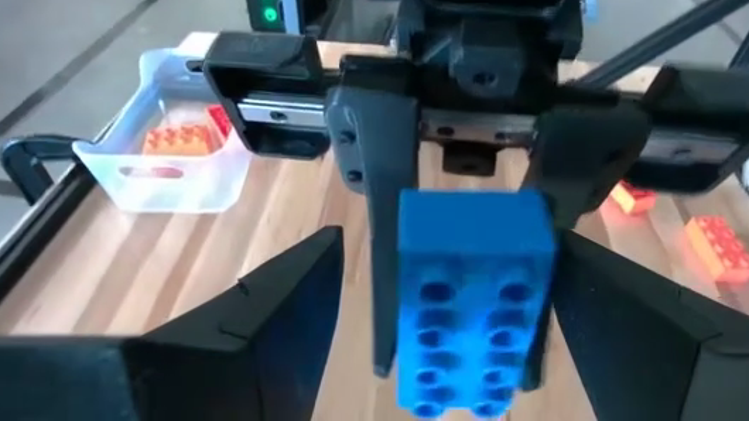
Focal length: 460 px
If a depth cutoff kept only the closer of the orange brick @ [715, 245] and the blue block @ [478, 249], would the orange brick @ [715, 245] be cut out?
Yes.
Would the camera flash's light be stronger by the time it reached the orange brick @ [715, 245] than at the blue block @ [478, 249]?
No.
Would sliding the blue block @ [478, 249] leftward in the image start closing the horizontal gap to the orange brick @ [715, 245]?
No.
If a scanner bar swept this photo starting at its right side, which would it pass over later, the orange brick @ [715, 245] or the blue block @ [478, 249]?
The blue block.
